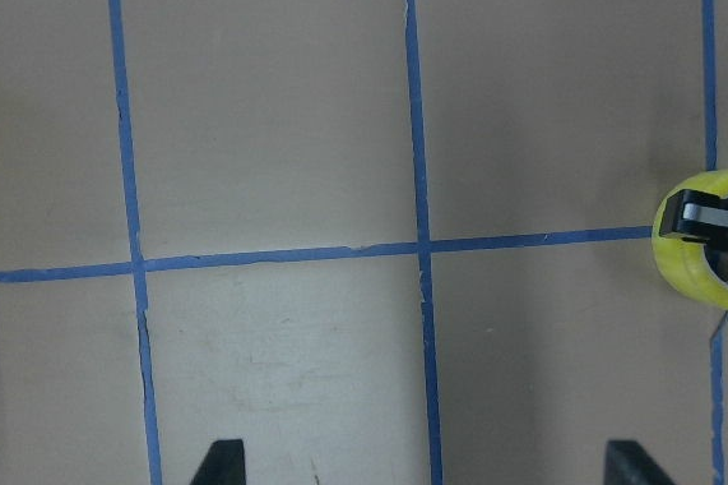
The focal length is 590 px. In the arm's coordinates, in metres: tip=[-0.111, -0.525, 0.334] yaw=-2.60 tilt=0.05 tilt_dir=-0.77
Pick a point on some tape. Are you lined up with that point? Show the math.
Tape: at (681, 259)
Spot straight below the gripper: (395, 289)
Error right in the picture ~ 0.217 m
Error up in the picture ~ 0.026 m
Picture right, in the arm's axes = (cos(yaw), sin(yaw)) = (cos(-2.60), sin(-2.60)) = (-0.857, -0.516)
Picture up, in the arm's axes = (-sin(yaw), cos(yaw)) = (0.516, -0.857)
Move = error right * picture right + error up * picture up = 0.217 * (-0.857, -0.516) + 0.026 * (0.516, -0.857) = (-0.173, -0.134) m
New position = tip + move = (-0.111, -0.525) + (-0.173, -0.134) = (-0.284, -0.659) m
Length of the move = sqrt((-0.173)**2 + (-0.134)**2) = 0.219 m
Lined up (within 0.02 m)? 0.219 >= 0.02, so no
